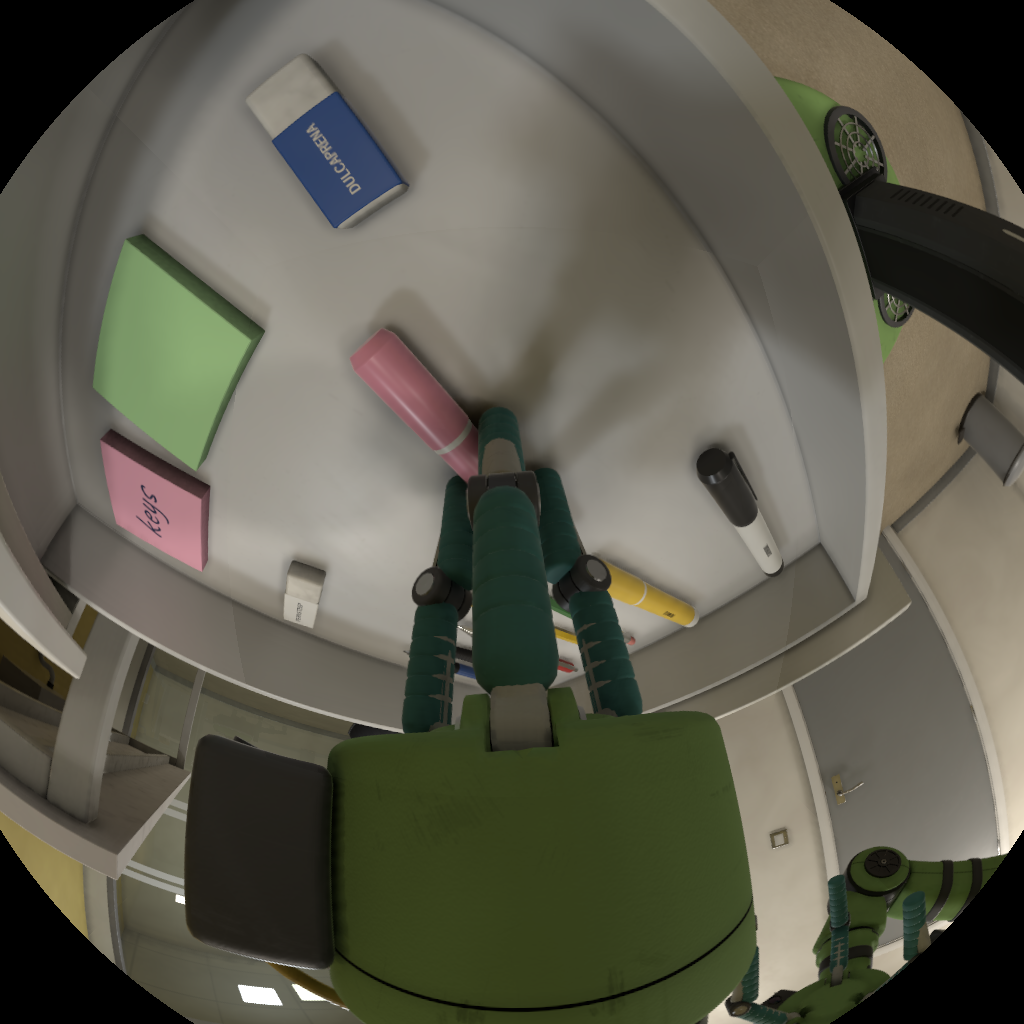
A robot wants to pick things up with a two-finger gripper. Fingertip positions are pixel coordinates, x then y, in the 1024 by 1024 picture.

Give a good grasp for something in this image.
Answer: [[272, 580], [336, 602]]

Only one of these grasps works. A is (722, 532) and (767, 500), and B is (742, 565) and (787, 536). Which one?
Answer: A

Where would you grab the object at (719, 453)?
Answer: [[720, 538], [772, 501]]

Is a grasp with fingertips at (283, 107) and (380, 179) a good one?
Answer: No

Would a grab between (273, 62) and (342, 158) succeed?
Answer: No

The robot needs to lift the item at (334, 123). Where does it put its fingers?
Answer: [[271, 188], [397, 95]]

